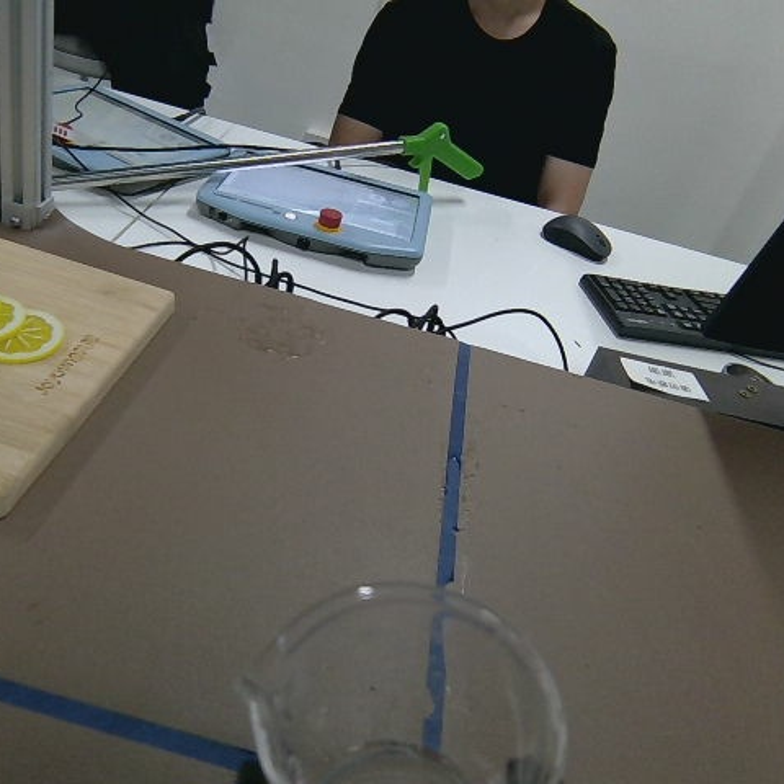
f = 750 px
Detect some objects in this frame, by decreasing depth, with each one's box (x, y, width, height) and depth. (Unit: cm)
- black computer mouse: [542, 214, 70, 49]; 113.1 cm
- metal rod: [52, 140, 353, 49]; 108.1 cm
- black keyboard: [580, 274, 150, 76]; 97.5 cm

